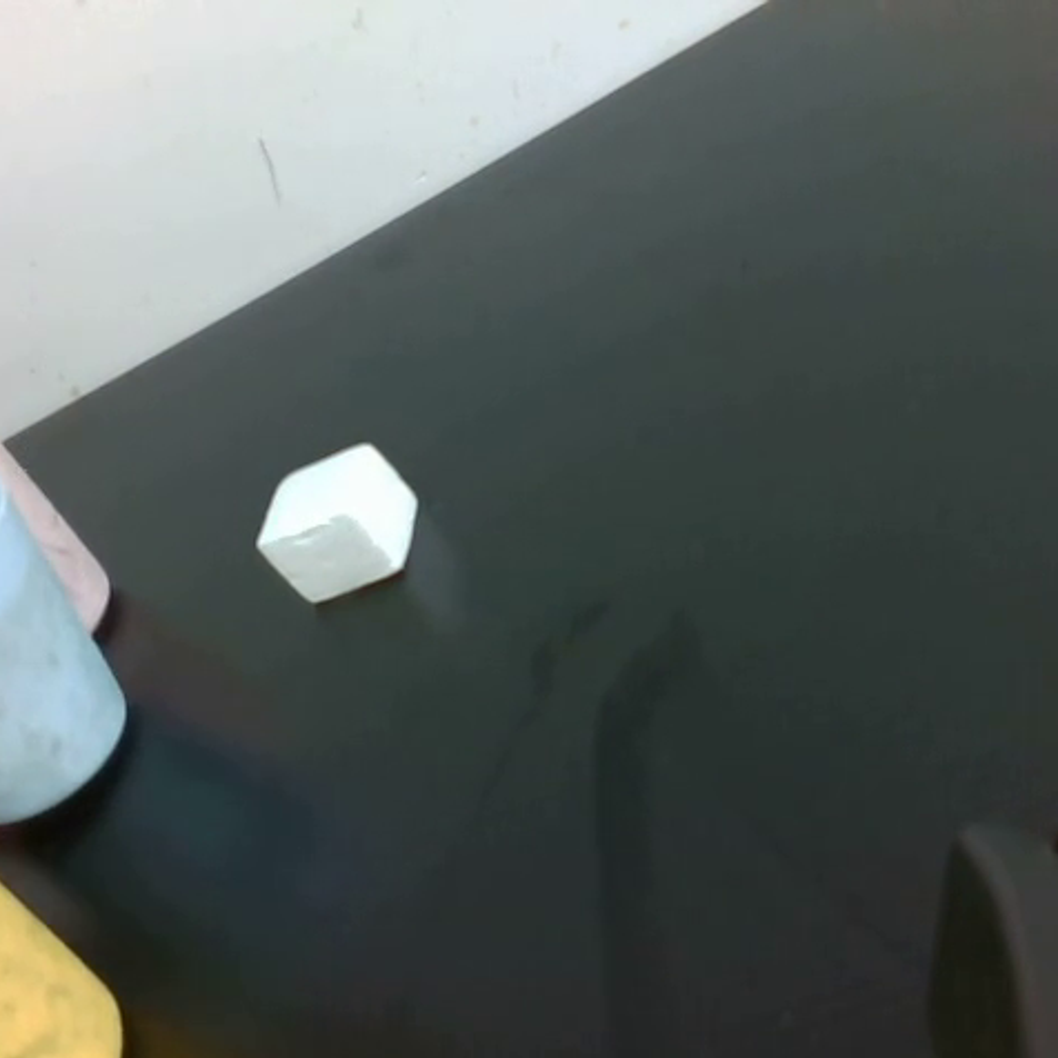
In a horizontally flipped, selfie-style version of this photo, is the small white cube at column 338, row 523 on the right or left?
Right.
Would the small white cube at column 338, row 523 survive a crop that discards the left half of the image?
No.
